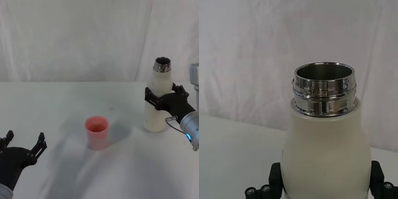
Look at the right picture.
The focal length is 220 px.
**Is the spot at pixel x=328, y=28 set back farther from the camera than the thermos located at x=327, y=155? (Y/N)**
Y

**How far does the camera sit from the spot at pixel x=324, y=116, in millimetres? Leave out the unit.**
134

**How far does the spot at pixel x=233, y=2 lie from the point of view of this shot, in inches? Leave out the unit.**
20.2

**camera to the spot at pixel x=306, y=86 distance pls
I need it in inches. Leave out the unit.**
5.3

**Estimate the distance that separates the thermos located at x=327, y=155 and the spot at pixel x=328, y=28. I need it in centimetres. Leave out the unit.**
35.7

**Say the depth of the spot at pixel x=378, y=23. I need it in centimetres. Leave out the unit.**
40.2

